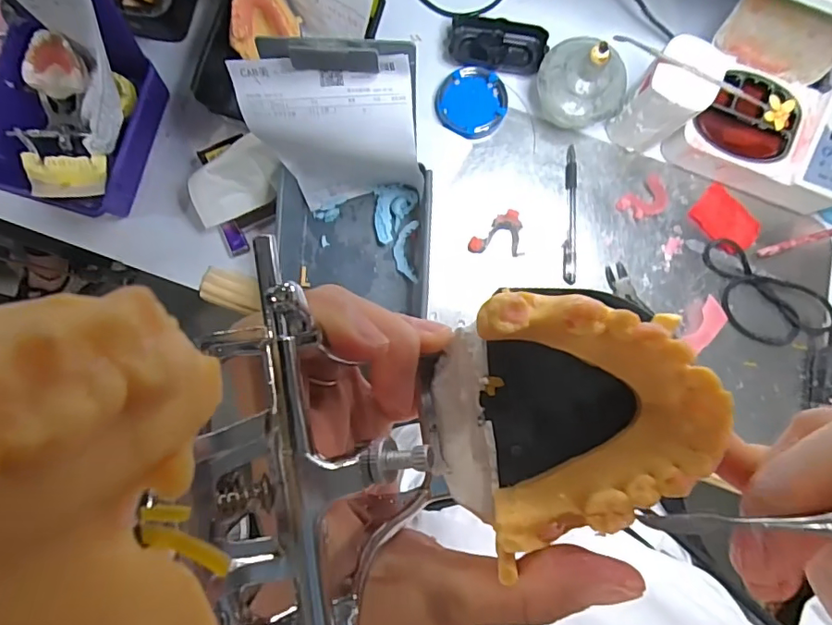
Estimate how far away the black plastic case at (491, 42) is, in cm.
58.0
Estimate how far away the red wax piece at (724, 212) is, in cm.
58.4
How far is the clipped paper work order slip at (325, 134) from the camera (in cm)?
48.9
